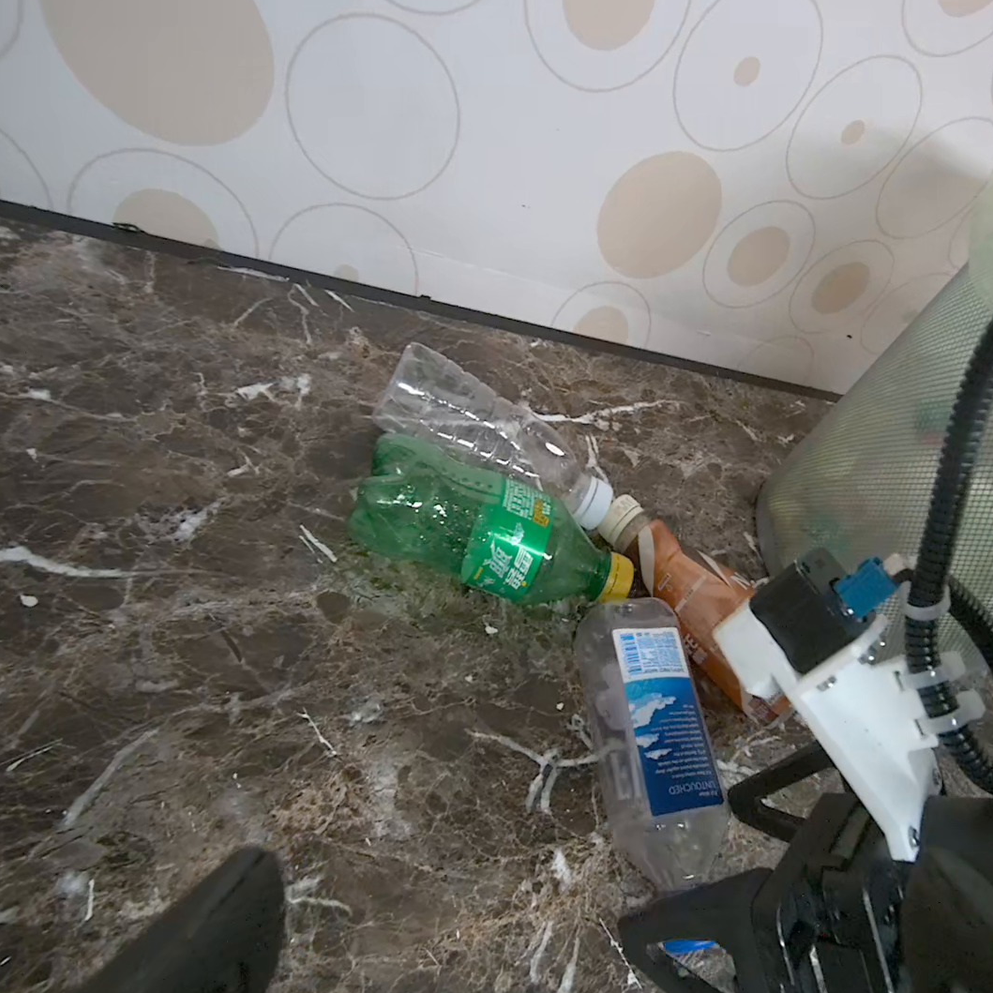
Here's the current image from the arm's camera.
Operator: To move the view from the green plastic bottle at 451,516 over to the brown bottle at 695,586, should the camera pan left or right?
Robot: right
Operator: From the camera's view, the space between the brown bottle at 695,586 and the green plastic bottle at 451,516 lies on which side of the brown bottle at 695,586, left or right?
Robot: left
